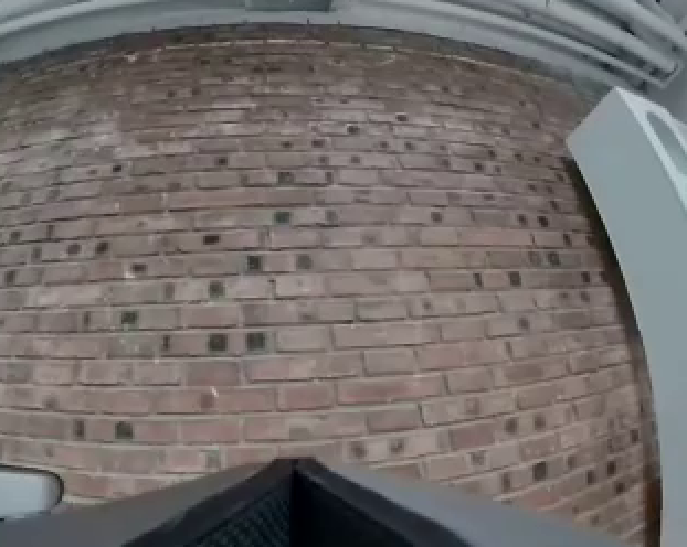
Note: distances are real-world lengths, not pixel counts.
Length of the straight line joining point (272, 263) and point (506, 272)? 0.594 meters.
Which is nearer in depth, point (506, 25) or point (252, 444)? Point (252, 444).
How far off is point (272, 263) from whoever took this picture? 0.734 meters.
How far away from the viewer does point (506, 272) sit? 0.846 meters.
